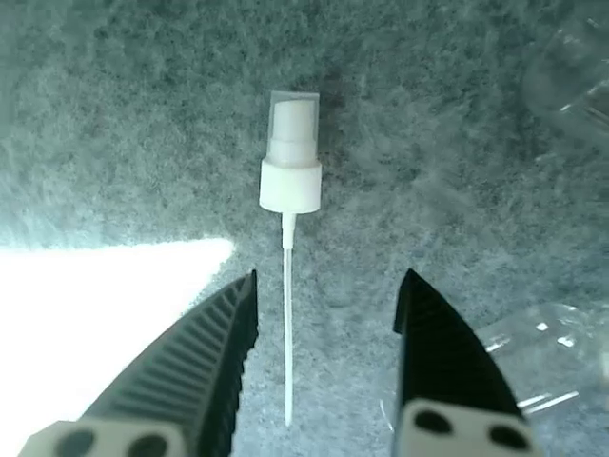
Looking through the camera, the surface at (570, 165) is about 0.172 m away.
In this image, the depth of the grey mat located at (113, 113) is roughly 0.157 m.
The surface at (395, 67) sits 0.154 m from the camera.
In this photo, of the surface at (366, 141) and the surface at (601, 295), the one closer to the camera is the surface at (366, 141).
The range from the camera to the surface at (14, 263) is 0.179 m.
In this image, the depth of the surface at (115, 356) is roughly 0.200 m.
